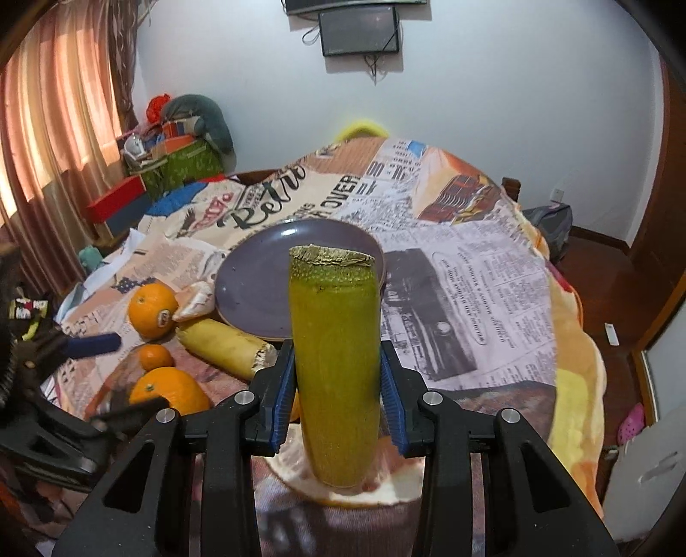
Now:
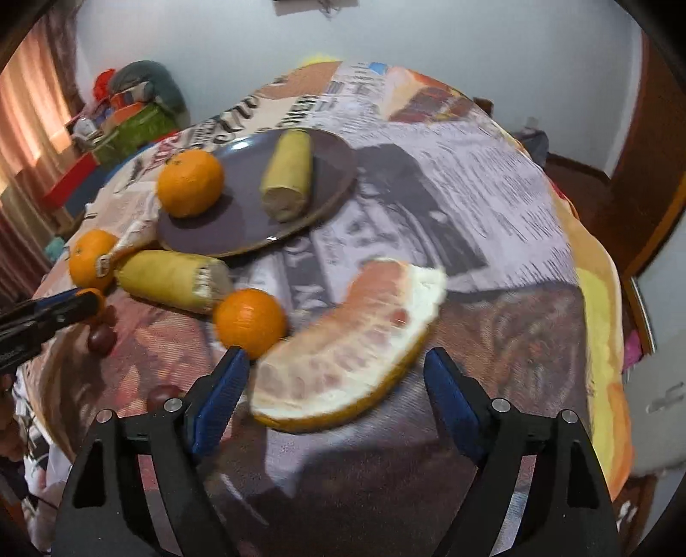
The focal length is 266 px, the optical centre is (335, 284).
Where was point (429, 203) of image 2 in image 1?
[439, 314]
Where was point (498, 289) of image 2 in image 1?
[480, 388]
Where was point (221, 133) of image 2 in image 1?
[269, 200]
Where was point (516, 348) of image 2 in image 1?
hidden
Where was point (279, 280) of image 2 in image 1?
hidden
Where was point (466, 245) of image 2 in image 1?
[462, 353]
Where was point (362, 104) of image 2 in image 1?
[398, 192]
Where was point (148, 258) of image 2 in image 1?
[213, 331]
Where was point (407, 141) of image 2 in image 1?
[432, 245]
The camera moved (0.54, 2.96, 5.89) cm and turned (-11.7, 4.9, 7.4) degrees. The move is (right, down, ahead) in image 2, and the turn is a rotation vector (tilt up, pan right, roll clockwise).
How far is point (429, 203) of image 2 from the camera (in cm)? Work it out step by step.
In image 1: (439, 314)
Lens distortion: too large to triangulate
Depth ≈ 19.1 cm
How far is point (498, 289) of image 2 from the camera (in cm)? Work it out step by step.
In image 1: (480, 388)
Lens distortion: too large to triangulate
Depth ≈ 15.3 cm
